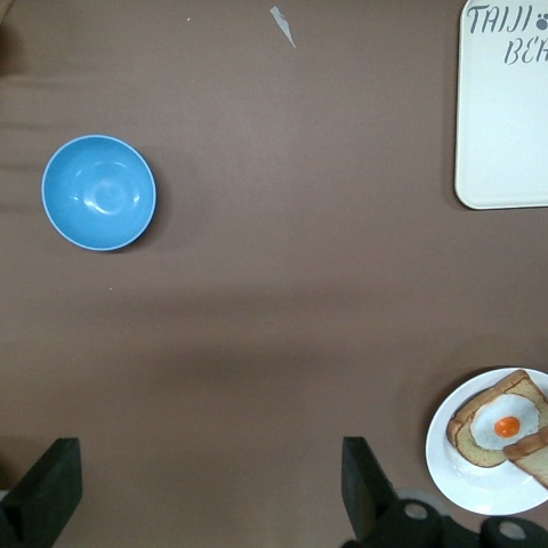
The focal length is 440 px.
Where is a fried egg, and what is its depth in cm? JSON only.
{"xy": [507, 419], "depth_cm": 58.8}
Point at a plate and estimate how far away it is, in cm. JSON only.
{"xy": [502, 490], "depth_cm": 63.7}
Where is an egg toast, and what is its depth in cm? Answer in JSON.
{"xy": [517, 383], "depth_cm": 57.8}
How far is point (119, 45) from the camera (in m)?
0.541
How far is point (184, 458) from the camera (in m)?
0.637
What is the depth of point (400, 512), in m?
0.104
